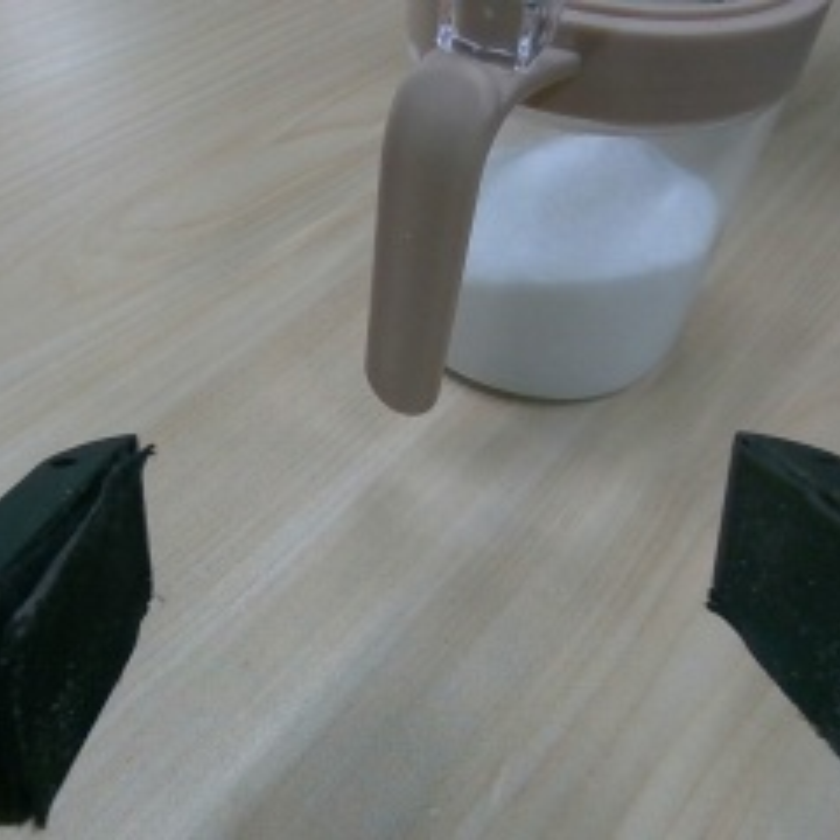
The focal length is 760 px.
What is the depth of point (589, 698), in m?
0.146
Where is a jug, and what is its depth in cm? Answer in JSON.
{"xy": [551, 208], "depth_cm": 15.3}
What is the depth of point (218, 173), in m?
0.258
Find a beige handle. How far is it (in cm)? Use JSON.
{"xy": [460, 96], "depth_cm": 11.8}
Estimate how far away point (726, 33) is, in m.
0.123
